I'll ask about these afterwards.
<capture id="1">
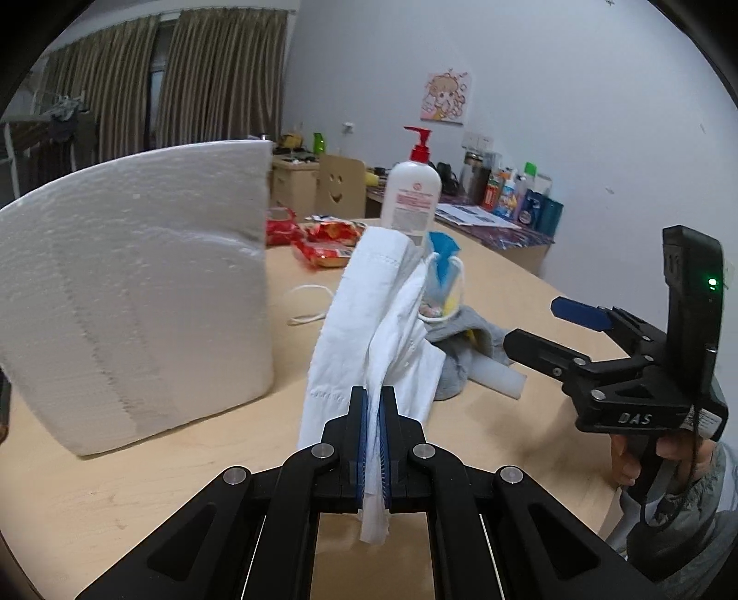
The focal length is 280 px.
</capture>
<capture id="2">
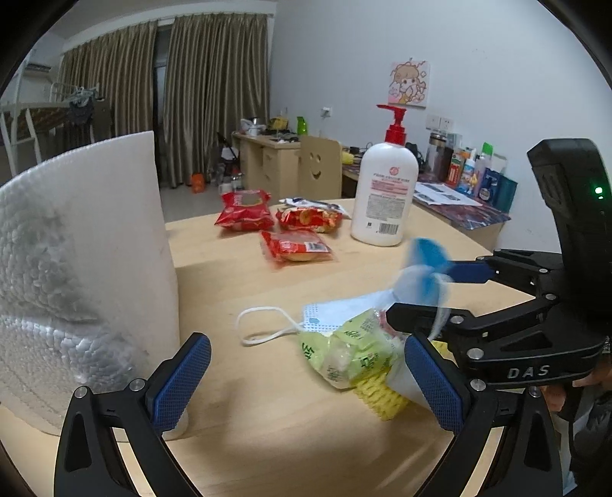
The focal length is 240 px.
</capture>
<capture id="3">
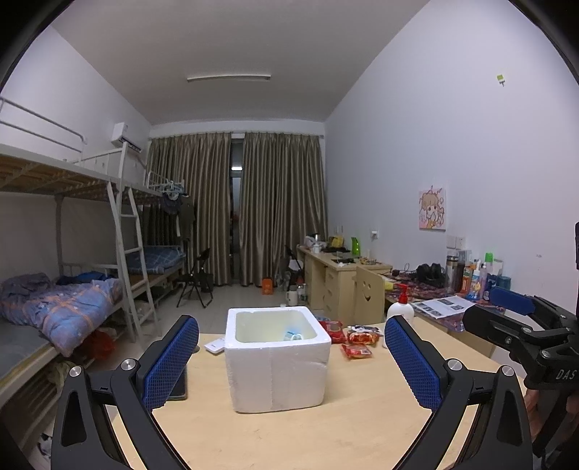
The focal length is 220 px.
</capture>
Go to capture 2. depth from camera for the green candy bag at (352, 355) The camera is 12.8 cm from the green candy bag at (352, 355).
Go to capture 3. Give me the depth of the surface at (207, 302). The camera is 289.7 cm from the surface at (207, 302).
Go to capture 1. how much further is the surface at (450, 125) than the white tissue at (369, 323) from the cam It's 99.1 cm deeper.
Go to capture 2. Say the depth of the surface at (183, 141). Depth: 254.4 cm.
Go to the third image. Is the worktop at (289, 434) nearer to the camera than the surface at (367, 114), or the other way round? The worktop at (289, 434) is closer.
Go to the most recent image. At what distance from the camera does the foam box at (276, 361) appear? About 32.3 cm.
